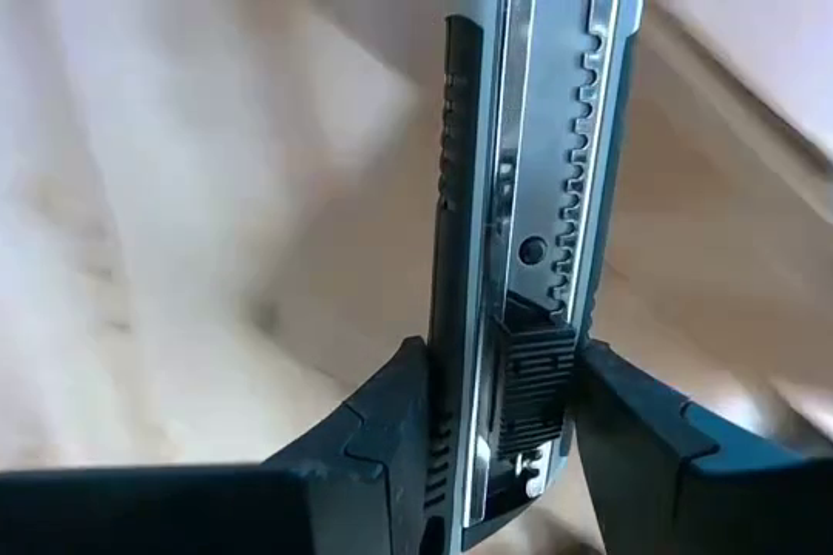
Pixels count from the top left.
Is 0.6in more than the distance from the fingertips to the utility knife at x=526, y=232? No.
